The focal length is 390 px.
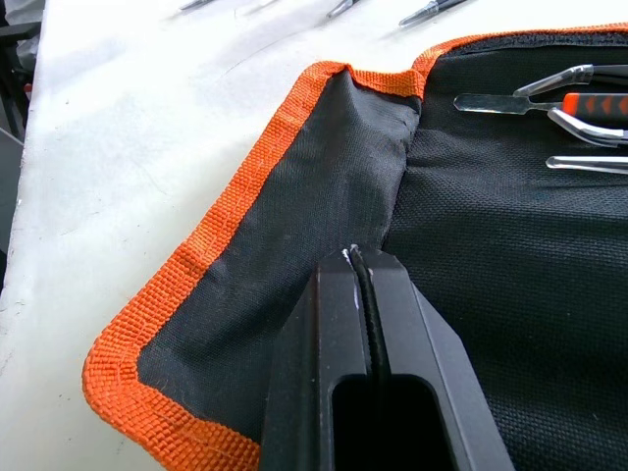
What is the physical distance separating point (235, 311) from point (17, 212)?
0.13 m

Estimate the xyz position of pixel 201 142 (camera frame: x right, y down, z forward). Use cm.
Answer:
(-5.0, -4.0, 17.3)

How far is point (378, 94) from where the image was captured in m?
0.15

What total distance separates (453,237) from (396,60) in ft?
0.38

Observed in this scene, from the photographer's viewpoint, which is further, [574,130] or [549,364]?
[574,130]

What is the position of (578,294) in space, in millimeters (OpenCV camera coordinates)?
(58, 14, 83)

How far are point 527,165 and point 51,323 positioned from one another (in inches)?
6.18

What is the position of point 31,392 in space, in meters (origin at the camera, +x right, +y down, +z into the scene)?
(-0.078, 0.045, 0.106)

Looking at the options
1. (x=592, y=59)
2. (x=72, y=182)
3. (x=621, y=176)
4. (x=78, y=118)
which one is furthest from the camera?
(x=78, y=118)

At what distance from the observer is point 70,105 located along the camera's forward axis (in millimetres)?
228

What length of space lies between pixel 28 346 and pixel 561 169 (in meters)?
0.17

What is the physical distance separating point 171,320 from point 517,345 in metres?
0.08

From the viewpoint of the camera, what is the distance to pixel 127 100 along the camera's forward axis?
21.6 centimetres

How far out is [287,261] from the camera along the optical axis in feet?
0.35

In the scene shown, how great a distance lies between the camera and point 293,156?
0.14 m

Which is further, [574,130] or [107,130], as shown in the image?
[107,130]

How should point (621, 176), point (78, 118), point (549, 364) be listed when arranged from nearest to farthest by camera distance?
point (549, 364), point (621, 176), point (78, 118)

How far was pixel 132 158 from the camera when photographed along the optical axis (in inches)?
6.96

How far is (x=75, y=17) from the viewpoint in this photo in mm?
337

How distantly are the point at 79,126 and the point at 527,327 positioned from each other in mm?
229

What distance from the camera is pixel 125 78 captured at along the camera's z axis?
0.24 metres

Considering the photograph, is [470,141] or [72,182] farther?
[72,182]

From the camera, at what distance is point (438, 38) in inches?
7.26
